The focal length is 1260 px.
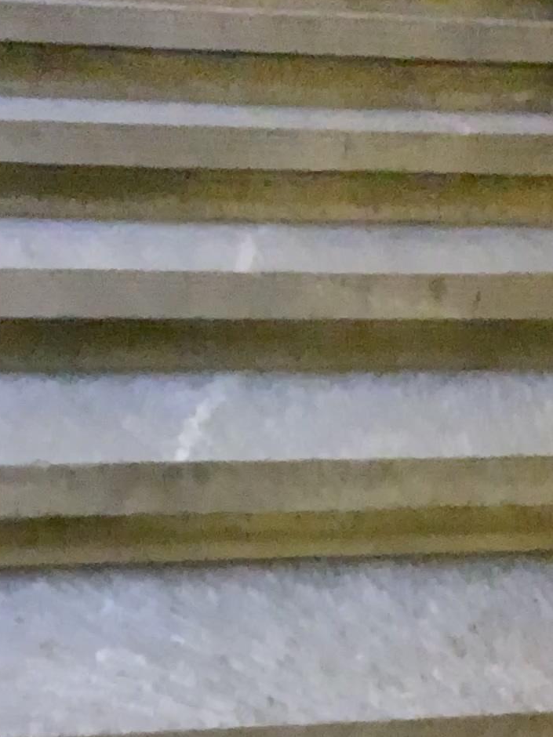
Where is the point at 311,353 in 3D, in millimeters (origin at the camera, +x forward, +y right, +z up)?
(1807, 49, 20)

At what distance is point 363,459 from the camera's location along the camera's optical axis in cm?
152

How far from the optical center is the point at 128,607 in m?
1.42

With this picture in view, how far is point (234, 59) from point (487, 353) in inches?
35.2

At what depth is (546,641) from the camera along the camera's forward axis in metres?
1.39

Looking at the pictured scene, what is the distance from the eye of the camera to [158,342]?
181 cm

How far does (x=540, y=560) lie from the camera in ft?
5.24

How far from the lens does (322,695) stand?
4.15 ft

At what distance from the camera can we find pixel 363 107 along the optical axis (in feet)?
7.98

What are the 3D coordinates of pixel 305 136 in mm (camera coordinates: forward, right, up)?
(2050, 45, 367)

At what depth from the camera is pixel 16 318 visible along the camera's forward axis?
71.6 inches

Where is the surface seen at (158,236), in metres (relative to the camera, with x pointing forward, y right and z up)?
(1.88, -0.18, 0.19)

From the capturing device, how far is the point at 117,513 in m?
1.51
